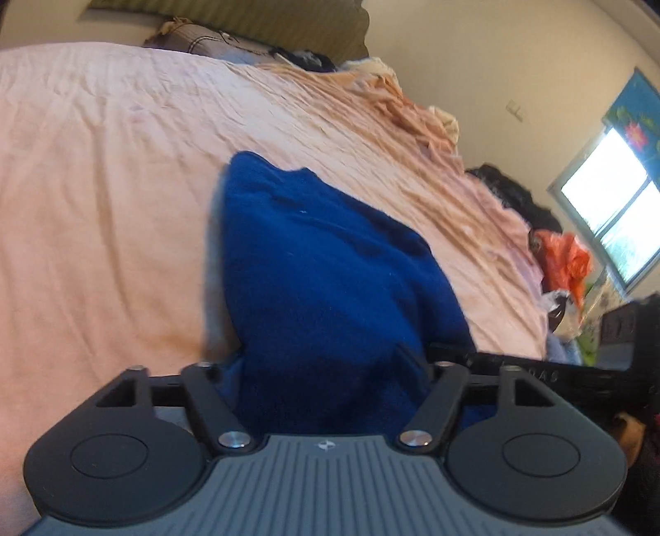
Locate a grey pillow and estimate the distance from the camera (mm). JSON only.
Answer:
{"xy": [215, 45], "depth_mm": 802}

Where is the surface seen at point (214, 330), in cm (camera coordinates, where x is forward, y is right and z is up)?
(15.2, -5.7, -2.9)

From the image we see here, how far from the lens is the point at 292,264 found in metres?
0.167

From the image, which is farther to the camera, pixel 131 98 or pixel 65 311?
pixel 131 98

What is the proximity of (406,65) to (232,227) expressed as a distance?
2.661 metres

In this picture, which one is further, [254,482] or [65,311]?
[65,311]

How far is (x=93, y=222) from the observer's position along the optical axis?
0.142 m

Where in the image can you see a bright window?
[619, 222]

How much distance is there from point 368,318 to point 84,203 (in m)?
0.186

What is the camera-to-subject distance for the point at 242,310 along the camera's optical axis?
0.489 feet

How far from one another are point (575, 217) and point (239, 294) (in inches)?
100.51

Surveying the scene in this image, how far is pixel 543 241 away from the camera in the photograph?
909 mm

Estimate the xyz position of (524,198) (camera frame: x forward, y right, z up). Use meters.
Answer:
(1.122, 0.882, 0.334)

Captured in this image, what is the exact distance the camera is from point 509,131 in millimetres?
1835

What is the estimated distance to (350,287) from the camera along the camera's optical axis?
17.9 cm

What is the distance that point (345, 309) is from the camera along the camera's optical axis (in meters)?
0.161

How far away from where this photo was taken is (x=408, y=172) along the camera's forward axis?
660mm

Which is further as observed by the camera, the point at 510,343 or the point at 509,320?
the point at 509,320

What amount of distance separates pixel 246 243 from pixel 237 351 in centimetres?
6.3
